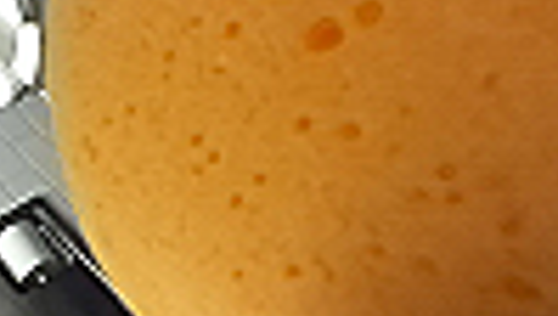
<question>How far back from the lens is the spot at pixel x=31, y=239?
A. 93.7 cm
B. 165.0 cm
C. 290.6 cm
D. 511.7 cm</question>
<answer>A</answer>
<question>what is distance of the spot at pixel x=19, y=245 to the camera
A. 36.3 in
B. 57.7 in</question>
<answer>A</answer>
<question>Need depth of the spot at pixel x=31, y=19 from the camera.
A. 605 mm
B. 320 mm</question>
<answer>A</answer>
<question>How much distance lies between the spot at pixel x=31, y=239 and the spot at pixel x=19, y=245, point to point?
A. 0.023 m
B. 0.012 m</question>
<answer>A</answer>
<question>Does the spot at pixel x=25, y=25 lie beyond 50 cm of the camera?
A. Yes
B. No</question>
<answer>A</answer>
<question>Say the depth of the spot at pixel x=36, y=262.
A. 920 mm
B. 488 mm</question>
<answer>A</answer>
